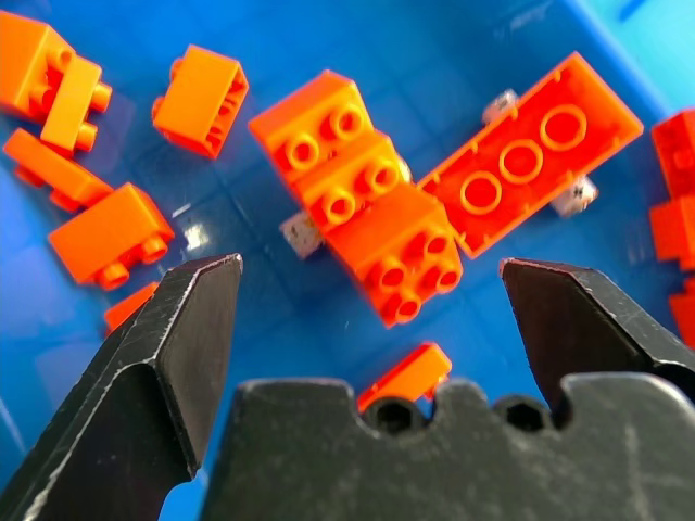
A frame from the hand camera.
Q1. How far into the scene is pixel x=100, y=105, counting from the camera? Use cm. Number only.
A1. 14.9

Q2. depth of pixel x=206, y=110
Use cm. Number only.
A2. 14.0

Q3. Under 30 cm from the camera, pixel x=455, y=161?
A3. yes

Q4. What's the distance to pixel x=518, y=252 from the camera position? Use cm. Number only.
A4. 14.7

